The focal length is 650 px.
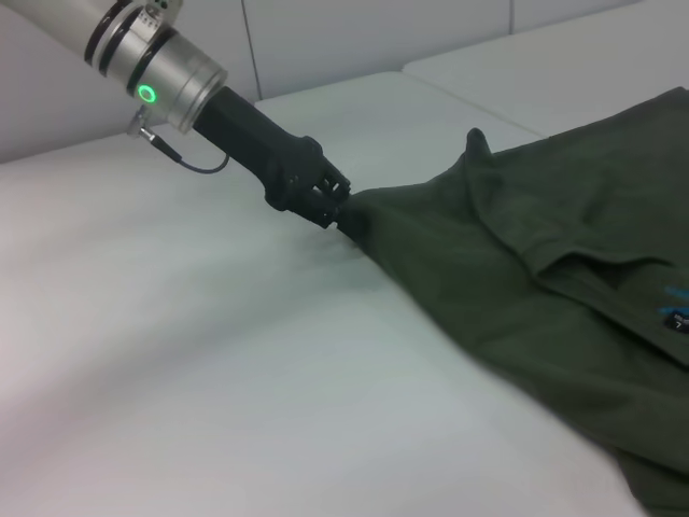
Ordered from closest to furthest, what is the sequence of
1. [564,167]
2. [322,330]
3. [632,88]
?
[322,330]
[564,167]
[632,88]

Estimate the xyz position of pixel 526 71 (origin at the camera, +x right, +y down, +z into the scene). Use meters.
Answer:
(0.223, -0.240, 0.830)

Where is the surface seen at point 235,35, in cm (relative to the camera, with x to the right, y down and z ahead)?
(-14.2, -27.8, 80.6)

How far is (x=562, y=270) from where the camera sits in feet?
1.413

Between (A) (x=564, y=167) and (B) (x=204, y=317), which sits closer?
(B) (x=204, y=317)

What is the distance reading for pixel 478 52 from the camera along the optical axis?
92.8 centimetres

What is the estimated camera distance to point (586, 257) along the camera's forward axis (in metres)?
0.438

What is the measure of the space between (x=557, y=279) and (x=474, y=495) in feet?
0.549

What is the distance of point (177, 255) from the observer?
54.2cm

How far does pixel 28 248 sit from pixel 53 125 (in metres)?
0.241

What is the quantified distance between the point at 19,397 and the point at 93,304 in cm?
9.7

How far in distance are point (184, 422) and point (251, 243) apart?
197mm

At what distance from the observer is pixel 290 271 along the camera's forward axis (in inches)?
19.60

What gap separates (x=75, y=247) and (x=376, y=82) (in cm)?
46.2

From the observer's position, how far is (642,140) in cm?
60.0

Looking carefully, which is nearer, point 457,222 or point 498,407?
point 498,407

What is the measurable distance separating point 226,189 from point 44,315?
0.704 feet

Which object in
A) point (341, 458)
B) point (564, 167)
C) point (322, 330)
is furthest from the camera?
point (564, 167)

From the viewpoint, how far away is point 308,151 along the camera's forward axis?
457 millimetres

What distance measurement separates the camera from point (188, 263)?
52.9 cm

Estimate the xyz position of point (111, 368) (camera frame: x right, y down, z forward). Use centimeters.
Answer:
(-15.6, 7.0, 42.9)

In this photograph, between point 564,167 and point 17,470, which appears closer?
point 17,470

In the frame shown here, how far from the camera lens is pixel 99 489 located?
0.347 meters
